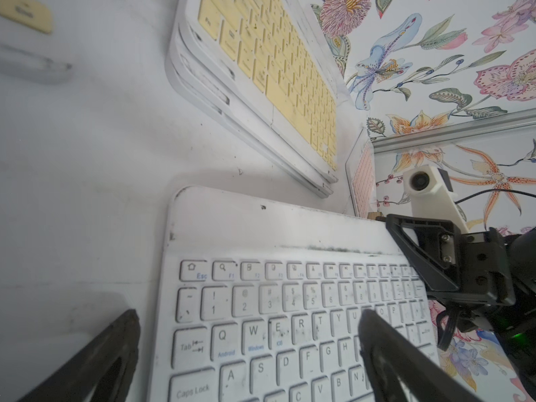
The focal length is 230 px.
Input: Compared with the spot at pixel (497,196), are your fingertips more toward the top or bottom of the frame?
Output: Bottom.
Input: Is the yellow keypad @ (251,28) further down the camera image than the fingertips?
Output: No.
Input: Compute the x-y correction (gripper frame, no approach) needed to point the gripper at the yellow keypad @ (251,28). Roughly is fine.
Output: 0 centimeters to the right, then 12 centimeters up.
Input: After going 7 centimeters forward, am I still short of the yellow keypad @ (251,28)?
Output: Yes.
